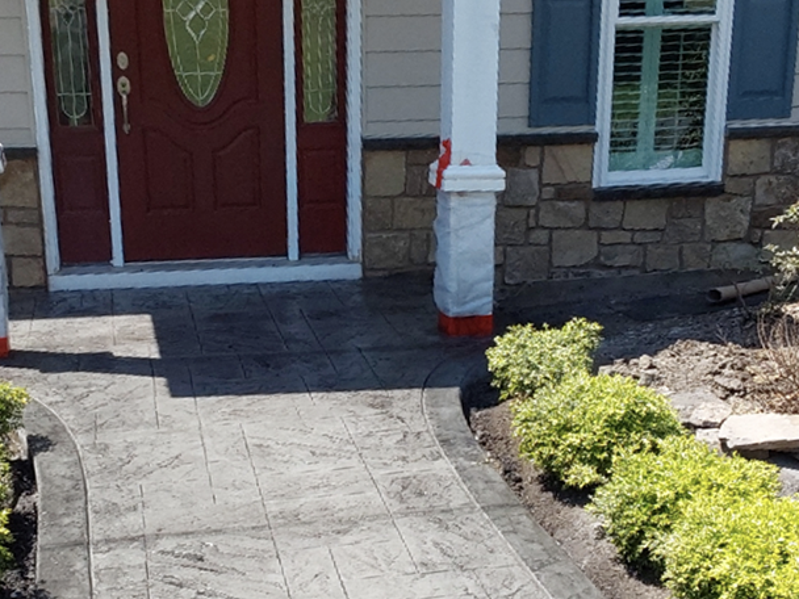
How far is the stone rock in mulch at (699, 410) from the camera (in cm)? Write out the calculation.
Opposite edges: (673, 409), (730, 406)
True size: about 25.0 cm
Size in the image = sqrt((730 - 673)^2 + (409 - 406)^2) = 57 px
Focal length: about 1290 px
Depth = focal length * true size / size in the image = 1290 * 25.0 / 57 = 565.8 cm
